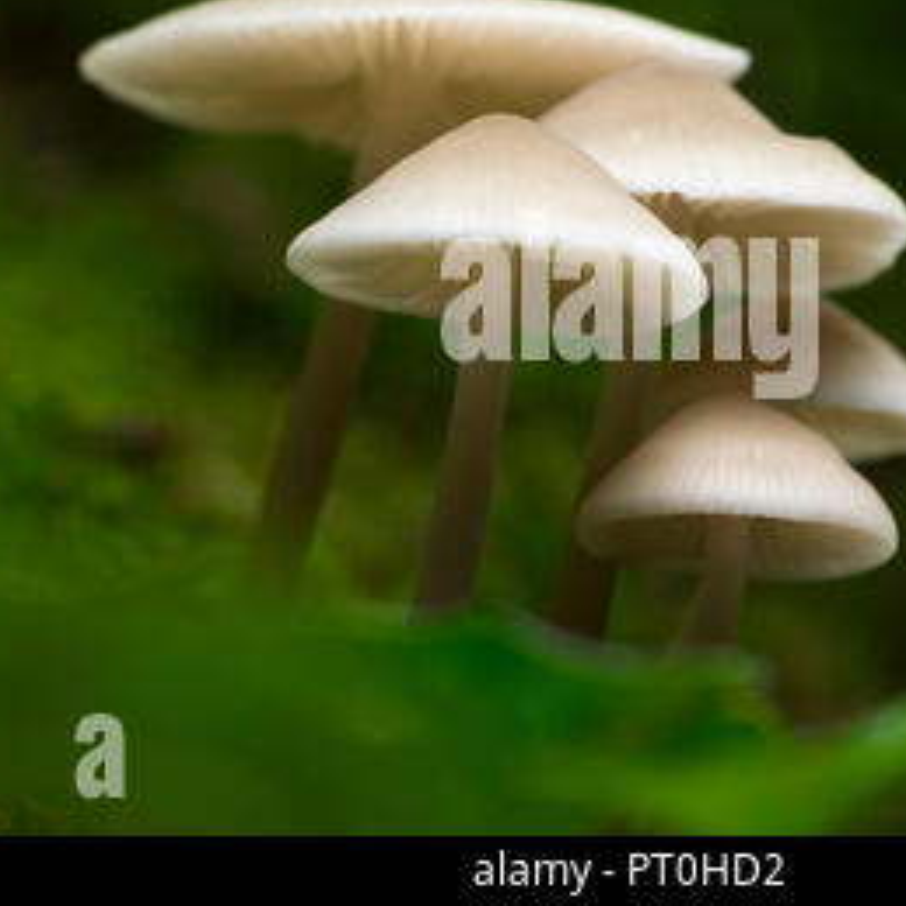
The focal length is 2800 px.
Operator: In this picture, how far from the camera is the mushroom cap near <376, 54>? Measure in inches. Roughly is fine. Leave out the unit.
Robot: 8
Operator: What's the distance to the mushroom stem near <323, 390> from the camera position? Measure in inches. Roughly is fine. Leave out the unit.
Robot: 8
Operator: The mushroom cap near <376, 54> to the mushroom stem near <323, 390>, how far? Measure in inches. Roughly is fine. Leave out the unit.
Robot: 1
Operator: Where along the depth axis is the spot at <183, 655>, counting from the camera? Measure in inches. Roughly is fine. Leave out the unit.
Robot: 4
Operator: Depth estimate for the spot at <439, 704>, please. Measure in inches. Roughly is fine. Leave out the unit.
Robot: 4
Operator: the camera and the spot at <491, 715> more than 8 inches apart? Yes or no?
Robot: No.
